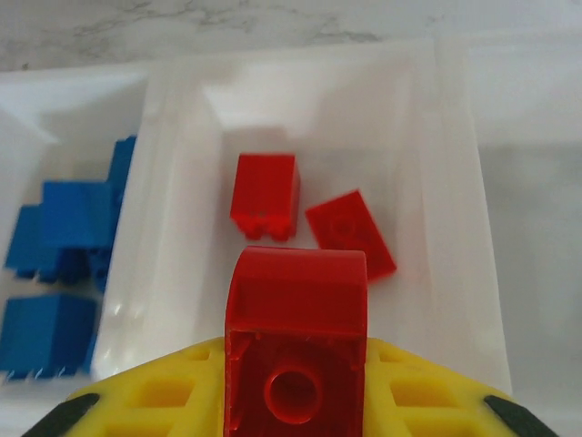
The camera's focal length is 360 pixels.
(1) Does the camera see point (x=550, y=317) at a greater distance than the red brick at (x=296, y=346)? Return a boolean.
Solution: True
